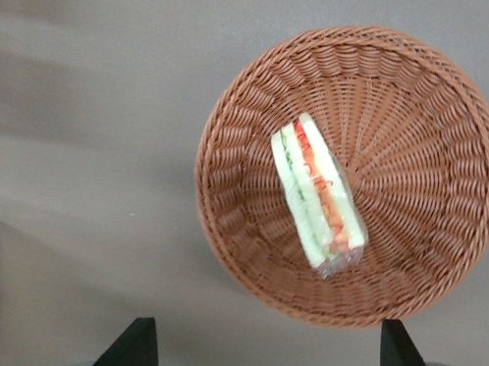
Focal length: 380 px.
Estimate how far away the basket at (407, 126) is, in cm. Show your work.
Physical size ≈ 28.9 cm
Edge pixels: (349, 26), (349, 326)
Size in the image = 326 − 26 = 300 px
Distance = focal length × physical size / size in the image = 380 × 28.9 / 300 = 36.6 cm
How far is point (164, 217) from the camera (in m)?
0.439
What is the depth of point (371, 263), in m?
0.422
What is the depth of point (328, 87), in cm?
38.6
